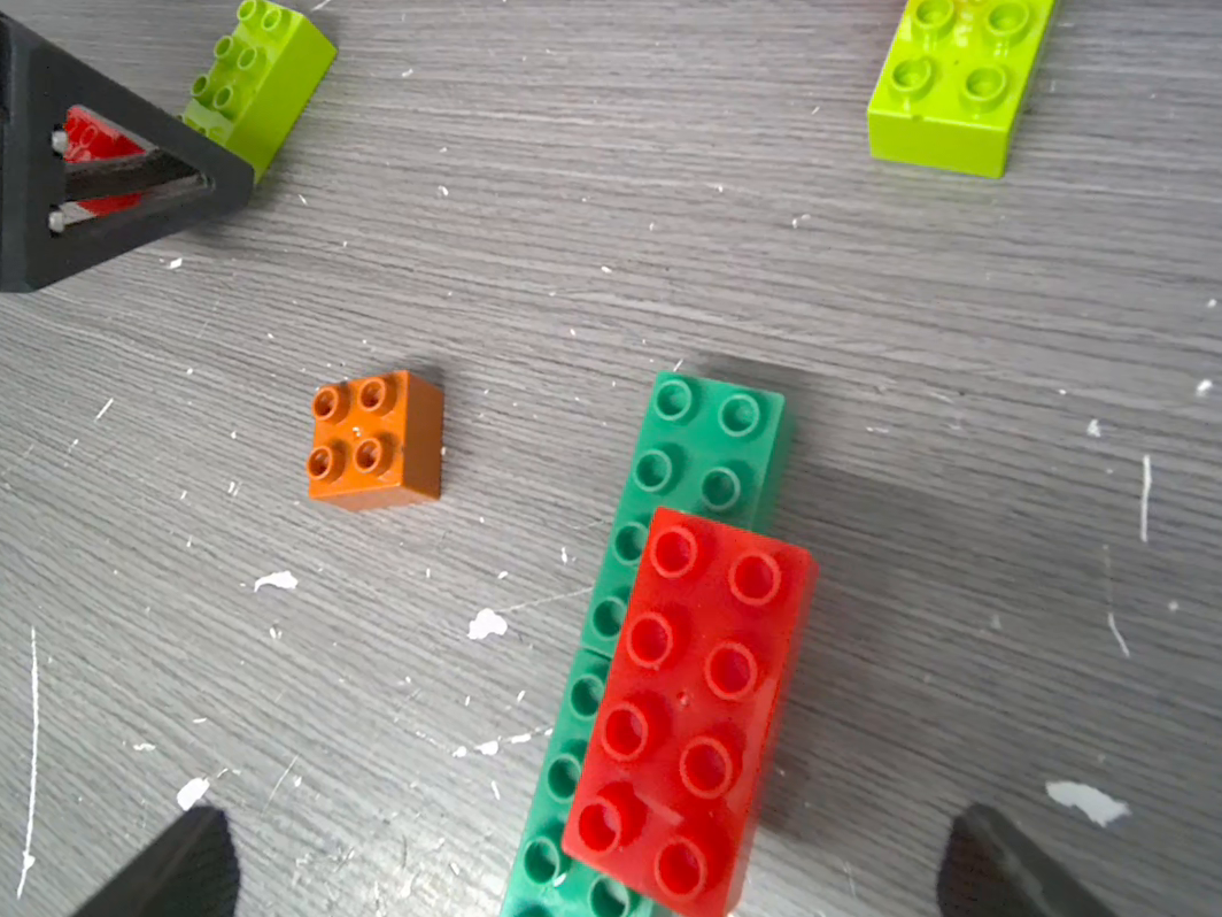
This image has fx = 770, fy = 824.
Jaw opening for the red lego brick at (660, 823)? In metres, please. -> ~0.033 metres
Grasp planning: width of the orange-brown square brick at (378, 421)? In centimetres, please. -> ~3.6 centimetres
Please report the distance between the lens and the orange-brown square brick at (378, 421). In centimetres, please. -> ~21.7 centimetres
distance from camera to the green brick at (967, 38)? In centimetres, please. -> ~17.9 centimetres
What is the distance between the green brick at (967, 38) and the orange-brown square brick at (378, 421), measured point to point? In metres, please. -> ~0.174 metres
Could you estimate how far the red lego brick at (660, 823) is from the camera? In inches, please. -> ~5.6 inches
